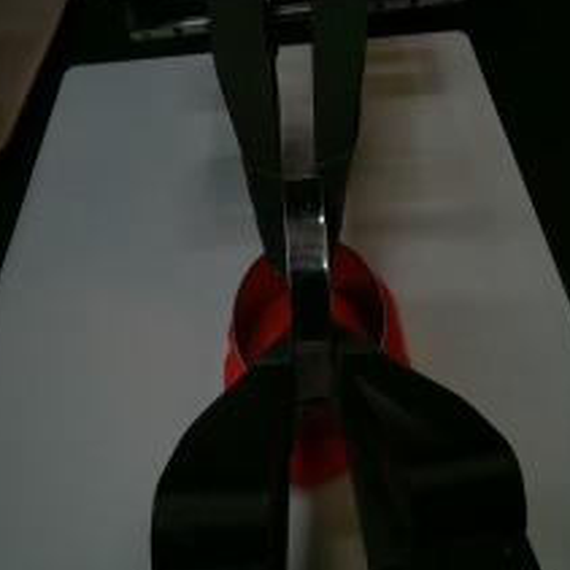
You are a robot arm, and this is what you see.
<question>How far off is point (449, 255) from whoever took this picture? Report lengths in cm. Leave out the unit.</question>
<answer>17.3</answer>
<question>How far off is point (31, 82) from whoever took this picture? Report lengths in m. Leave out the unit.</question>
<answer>0.236</answer>
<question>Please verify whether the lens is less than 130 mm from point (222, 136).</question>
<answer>Nope</answer>
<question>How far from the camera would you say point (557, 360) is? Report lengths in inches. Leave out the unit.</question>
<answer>6.0</answer>
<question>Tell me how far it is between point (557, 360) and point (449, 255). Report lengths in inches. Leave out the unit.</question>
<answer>2.0</answer>
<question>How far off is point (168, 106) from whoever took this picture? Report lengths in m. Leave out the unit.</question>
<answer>0.219</answer>
